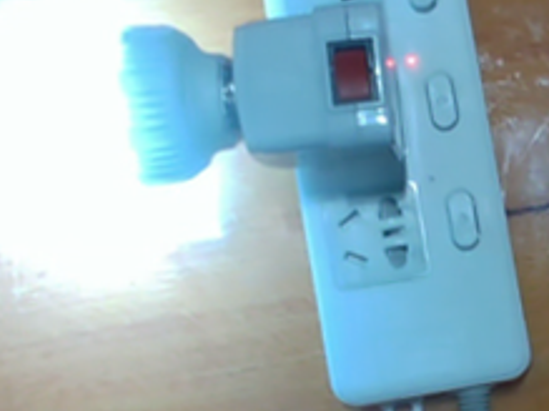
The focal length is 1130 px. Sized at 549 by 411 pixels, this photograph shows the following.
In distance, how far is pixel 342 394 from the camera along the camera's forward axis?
0.395 meters

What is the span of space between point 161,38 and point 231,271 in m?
0.106

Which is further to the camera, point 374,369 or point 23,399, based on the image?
point 23,399

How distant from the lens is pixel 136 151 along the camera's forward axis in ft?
1.171

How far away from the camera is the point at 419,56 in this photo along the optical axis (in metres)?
0.398

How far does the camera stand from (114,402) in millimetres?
433

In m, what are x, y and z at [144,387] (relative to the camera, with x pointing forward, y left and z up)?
(0.432, 0.048, -0.068)

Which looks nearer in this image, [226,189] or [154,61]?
[154,61]

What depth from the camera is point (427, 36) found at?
0.399m

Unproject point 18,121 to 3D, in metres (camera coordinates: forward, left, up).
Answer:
(0.452, 0.094, 0.031)

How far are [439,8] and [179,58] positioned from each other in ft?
0.323

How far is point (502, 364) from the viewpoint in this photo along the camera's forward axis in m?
0.389

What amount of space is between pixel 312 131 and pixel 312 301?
104mm

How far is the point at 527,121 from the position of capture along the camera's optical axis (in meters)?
0.420

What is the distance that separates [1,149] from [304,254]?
0.120 meters

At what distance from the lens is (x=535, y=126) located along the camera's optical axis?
1.375ft

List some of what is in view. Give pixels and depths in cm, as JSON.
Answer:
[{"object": "socket", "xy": [392, 191], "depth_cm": 39.5}]

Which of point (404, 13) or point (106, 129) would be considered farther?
point (106, 129)
